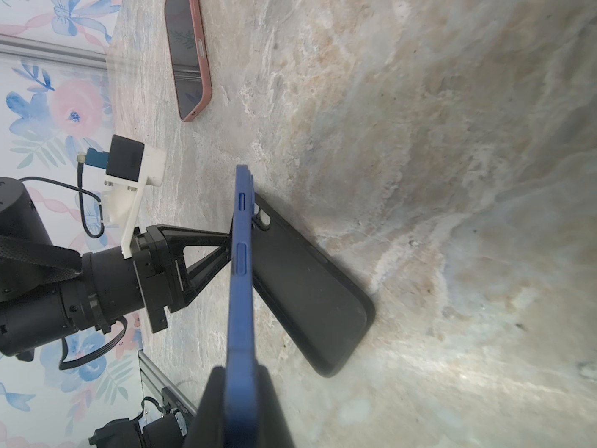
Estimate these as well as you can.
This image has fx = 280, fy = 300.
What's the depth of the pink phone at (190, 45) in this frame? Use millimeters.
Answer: 300 millimeters.
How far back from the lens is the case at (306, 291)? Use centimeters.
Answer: 22.5 centimeters.
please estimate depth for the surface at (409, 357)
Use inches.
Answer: 7.1 inches.
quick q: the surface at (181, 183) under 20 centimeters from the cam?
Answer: No.
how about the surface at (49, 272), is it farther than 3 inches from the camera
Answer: Yes.
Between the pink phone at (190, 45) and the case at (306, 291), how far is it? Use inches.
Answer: 11.0 inches.
